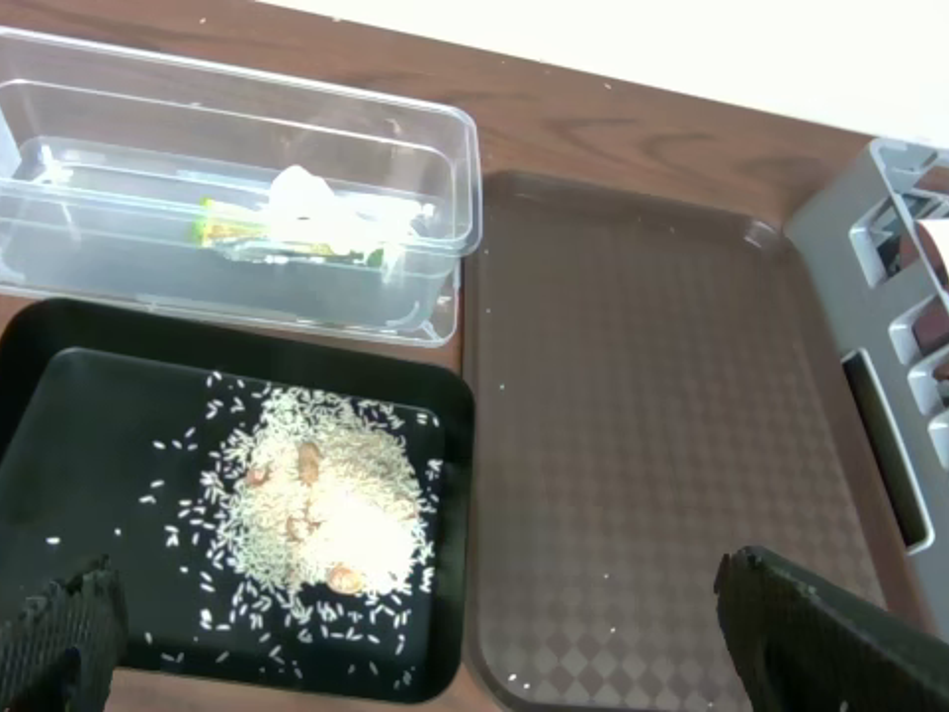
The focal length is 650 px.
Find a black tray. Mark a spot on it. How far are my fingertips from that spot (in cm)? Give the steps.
Where the fingertips would meet: pixel (411, 584), depth ≈ 9.5 cm
Black tray: pixel (99, 384), depth ≈ 38.8 cm
Ahead = object depth - fingertip depth = 38.8 - 9.5 = 29.3 cm
Right of the fingertips ≈ -19.2 cm
Down from the fingertips ≈ -1.7 cm
Straight-line distance = √(ahead² + right² + down²) = √(29.3² + (-19.2)² + (-1.7)²) = 35.1 cm
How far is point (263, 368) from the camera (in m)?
0.402
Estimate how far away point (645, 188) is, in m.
0.580
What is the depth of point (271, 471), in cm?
37.5
